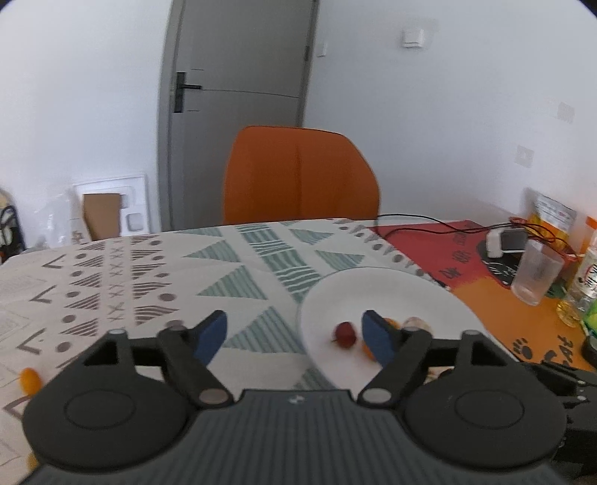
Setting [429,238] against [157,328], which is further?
[429,238]

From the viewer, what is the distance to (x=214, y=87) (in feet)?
4.33

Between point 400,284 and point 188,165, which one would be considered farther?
point 188,165

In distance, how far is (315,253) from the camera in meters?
0.42

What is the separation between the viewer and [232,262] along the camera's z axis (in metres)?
0.37

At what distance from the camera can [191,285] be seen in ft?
1.04

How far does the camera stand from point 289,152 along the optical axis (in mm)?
753

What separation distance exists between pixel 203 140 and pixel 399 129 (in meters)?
1.06

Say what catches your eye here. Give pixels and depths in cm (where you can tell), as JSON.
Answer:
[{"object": "red fruit", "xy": [345, 334], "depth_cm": 25.3}, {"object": "orange chair", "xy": [299, 175], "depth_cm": 78.2}, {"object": "plastic cup", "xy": [535, 272]}, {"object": "charger", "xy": [504, 243], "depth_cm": 49.7}]

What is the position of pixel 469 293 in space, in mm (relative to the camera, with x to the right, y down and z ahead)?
(283, 71, 388)

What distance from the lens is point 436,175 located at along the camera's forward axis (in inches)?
34.79

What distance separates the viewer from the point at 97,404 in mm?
46

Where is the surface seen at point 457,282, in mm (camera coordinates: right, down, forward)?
(272, 57, 413)

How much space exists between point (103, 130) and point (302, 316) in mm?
1571

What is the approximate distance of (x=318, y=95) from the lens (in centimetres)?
146.4

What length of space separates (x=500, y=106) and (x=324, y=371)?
2.929 ft

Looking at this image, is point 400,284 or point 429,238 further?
point 429,238

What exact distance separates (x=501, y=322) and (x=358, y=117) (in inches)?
45.39
